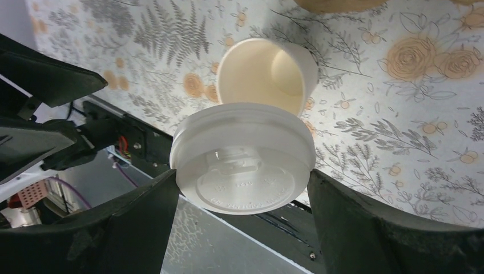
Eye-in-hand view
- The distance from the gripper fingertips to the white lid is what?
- 3.1 centimetres.
